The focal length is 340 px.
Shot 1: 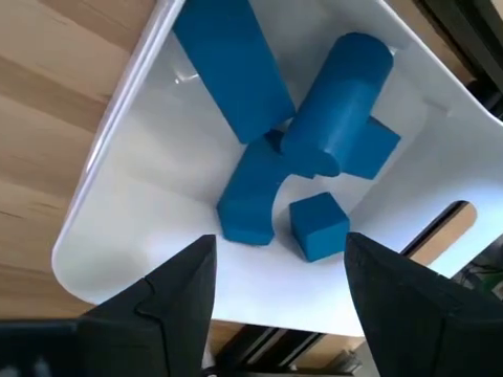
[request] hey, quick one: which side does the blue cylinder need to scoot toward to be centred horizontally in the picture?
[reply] left
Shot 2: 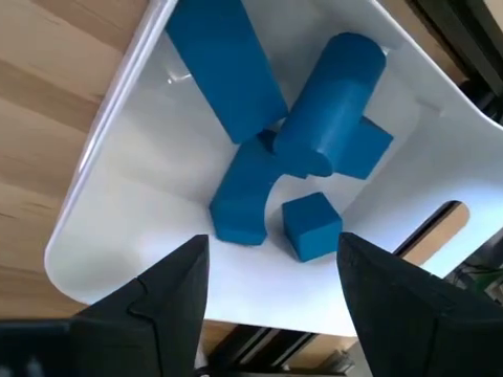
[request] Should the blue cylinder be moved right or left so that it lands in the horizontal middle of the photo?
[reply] left
